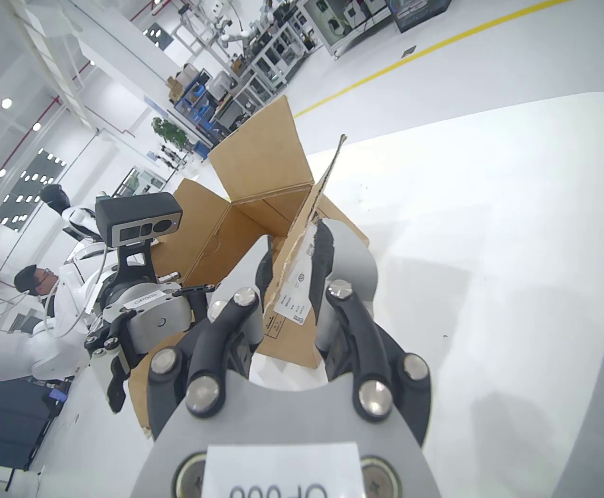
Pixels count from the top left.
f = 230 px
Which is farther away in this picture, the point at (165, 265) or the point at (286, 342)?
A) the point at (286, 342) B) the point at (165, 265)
B
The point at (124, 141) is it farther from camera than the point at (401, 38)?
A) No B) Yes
B
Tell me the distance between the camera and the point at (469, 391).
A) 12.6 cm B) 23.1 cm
B
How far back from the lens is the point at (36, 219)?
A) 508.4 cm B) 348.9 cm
A
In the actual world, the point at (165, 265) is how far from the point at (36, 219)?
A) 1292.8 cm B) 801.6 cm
B
